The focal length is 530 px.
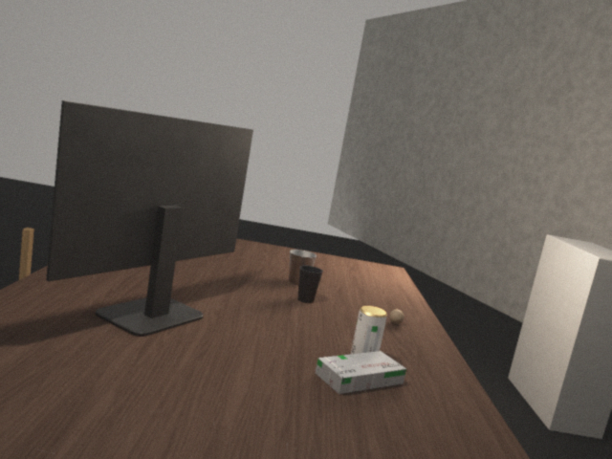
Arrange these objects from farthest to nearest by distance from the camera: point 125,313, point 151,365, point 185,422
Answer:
point 125,313 > point 151,365 > point 185,422

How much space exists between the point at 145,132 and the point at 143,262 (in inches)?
11.90

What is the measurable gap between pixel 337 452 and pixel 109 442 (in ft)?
1.19

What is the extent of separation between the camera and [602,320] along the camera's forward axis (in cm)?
226.9

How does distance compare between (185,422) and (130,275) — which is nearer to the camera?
(185,422)

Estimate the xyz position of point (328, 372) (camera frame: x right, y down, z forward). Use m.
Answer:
(0.047, 0.301, 1.106)

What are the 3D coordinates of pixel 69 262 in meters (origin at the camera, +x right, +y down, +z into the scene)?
(-0.476, 0.066, 1.057)

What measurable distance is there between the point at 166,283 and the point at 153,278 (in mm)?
39

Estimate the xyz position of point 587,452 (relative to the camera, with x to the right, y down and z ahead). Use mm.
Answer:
(1200, 951, 2237)

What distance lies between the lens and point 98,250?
43.63 inches

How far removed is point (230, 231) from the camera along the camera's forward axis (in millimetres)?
1470

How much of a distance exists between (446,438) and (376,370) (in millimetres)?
205

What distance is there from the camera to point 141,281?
1.52m

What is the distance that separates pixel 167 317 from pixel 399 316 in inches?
26.05

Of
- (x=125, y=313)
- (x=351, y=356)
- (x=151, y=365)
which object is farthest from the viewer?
(x=125, y=313)

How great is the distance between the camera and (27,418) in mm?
819

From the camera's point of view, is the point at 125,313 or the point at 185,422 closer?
the point at 185,422

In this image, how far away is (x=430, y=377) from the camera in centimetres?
123.3

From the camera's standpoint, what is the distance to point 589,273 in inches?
89.34

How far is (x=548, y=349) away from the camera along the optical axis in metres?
2.50

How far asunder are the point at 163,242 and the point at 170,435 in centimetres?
50.1

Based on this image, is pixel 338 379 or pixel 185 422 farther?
pixel 338 379

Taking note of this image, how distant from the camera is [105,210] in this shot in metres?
1.10
